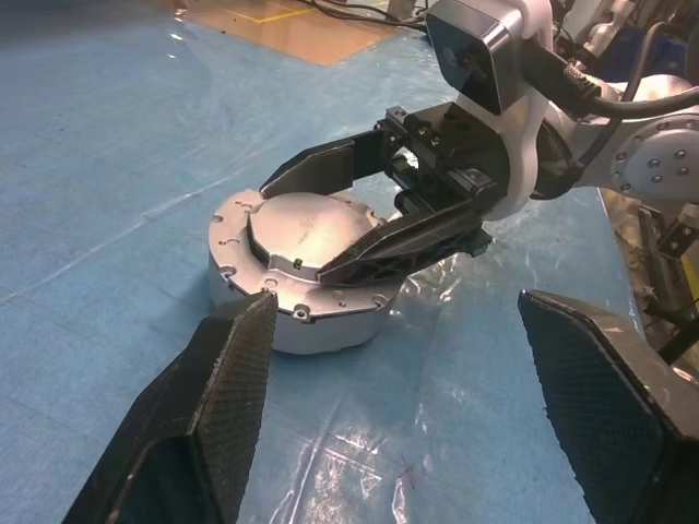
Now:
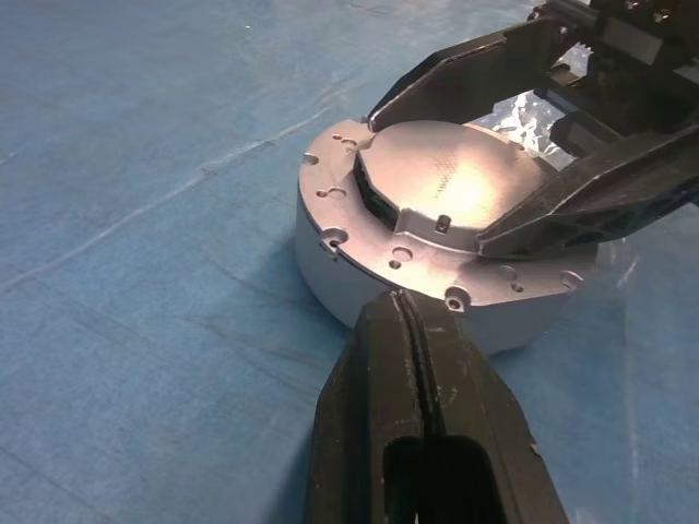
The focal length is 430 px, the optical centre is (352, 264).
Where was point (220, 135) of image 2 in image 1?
[159, 189]
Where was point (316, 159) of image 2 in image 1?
[221, 218]
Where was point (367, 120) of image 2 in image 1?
[259, 191]
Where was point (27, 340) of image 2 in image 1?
[21, 336]
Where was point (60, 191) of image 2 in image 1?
[34, 233]
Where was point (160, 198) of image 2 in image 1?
[112, 238]
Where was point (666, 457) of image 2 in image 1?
[439, 398]
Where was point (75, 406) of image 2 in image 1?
[60, 376]
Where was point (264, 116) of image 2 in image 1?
[195, 173]
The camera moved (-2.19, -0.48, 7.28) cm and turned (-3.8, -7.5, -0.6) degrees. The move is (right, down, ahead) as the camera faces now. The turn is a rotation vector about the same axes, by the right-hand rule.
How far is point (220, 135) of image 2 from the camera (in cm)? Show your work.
Match in image 1: (159, 189)
Lens distortion: small
Without the rotation = (159, 189) rotated by (3.8, 7.5, 0.6) degrees = (222, 162)
Disparity in y = 162 - 135 = 27 px
Pixels from centre = 162 - 264 = -102 px
Depth = (focal length · move down - pixels from centre · move ahead) / disparity = (430 · (-0.48) - (-102) · 7.28) / 27 = (-206.4 - (-742.56)) / 27 = 536.16 / 27 = 19.9 cm
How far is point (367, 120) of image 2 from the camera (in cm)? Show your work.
Match in image 1: (259, 191)
Lens distortion: small
Without the rotation = (259, 191) rotated by (3.8, 7.5, 0.6) degrees = (317, 162)
Disparity in x = 317 - 367 = -50 px
Pixels from centre = 317 - 352 = -35 px
Depth = (focal length · move right - pixels from centre · move ahead) / disparity = (430 · (-2.19) - (-35) · 7.28) / (-50) = (-941.7 - (-254.8)) / (-50) = -686.9 / (-50) = 13.7 cm
